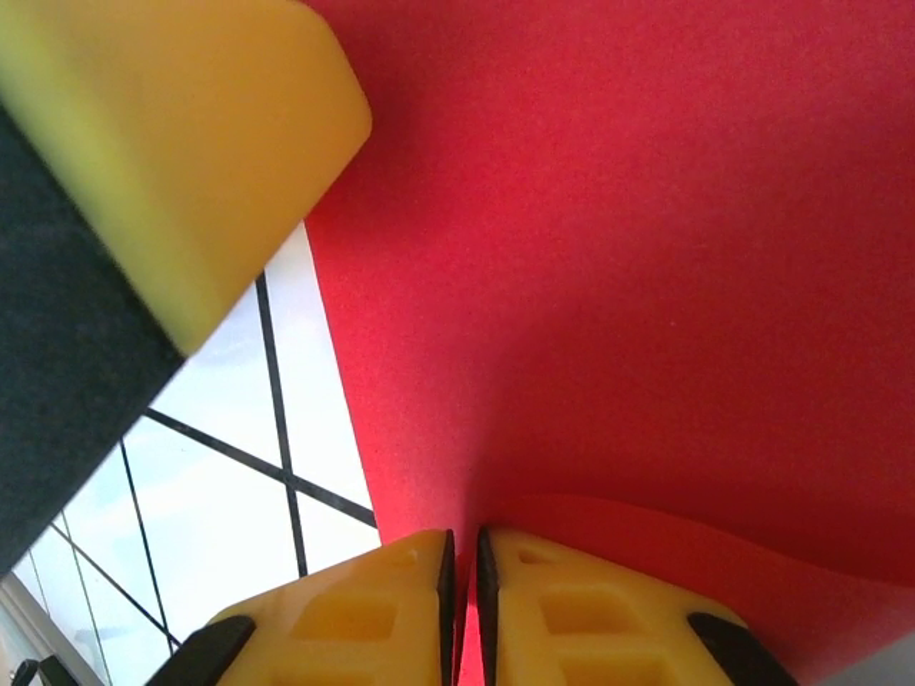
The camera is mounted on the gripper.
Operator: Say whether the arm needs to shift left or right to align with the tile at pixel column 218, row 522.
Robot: Left, no doubt.
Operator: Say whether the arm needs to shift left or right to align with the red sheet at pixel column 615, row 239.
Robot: Right, no doubt.
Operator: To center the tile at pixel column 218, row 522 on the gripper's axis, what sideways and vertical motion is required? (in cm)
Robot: It's 7 centimetres left and 4 centimetres down.
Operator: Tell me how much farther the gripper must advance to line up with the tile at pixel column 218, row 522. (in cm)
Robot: Around 5 centimetres forward.
